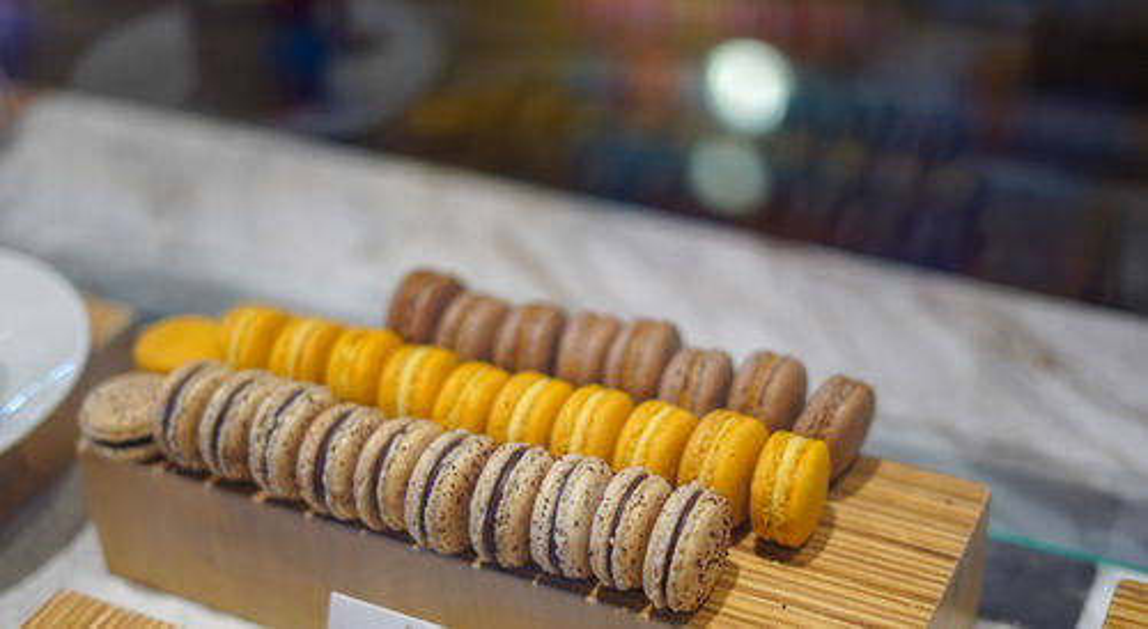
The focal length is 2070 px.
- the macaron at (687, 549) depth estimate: 73.9 centimeters
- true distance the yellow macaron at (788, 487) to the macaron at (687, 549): 5.6 centimeters
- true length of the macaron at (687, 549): 4.6 centimeters
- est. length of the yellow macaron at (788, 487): 4.1 centimeters
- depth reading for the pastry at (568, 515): 75.4 centimeters
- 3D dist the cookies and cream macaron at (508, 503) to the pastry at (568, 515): 2.4 centimeters
